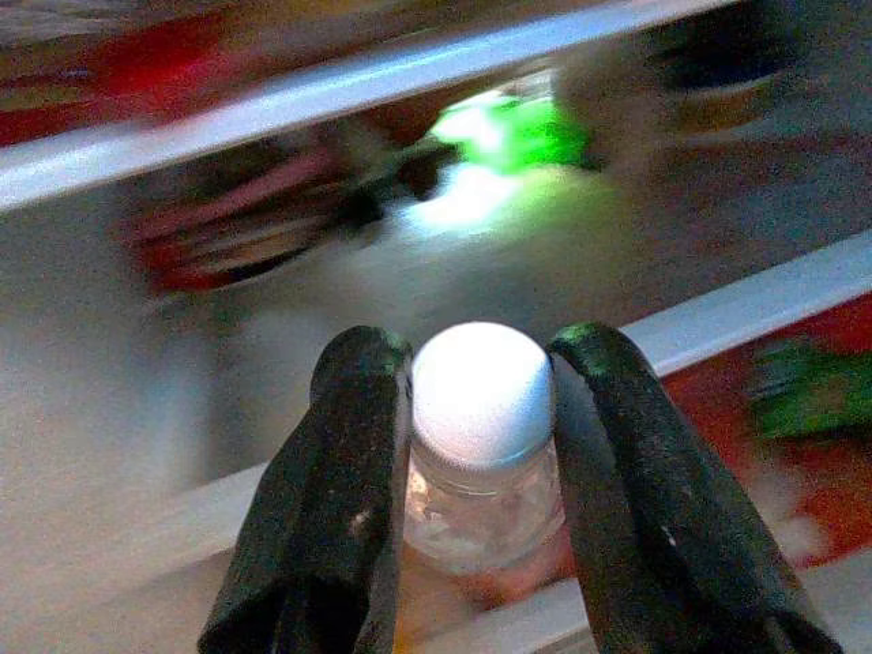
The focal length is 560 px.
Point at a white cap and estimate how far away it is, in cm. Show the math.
Location: (483, 405)
Endpoints: (482, 323), (482, 487)
Apparent size = 487 - 323 = 164 px
Actual size ≈ 2.8 cm
Depth = focal length · actual size / apparent size = 560 · 2.8 / 164 = 9.6 cm
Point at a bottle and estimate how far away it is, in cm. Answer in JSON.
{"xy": [483, 489], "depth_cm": 9.5}
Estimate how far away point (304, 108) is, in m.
0.16
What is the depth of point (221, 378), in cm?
34.1
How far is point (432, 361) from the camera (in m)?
0.10
